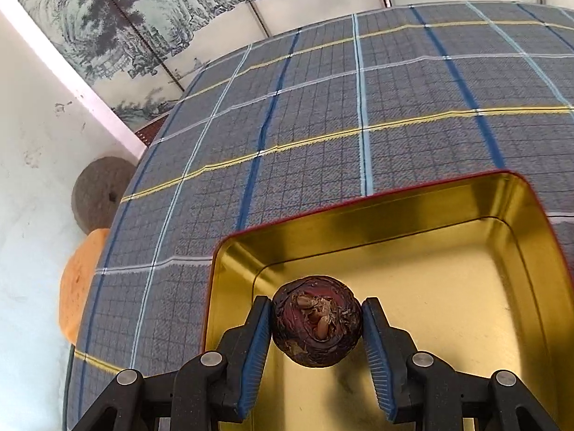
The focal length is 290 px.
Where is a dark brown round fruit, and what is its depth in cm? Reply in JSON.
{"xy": [317, 325], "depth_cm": 10.3}
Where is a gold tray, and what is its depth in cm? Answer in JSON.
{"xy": [462, 264], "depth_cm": 15.3}
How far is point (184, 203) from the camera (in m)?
0.275
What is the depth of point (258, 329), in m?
0.095
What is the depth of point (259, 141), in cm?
28.1
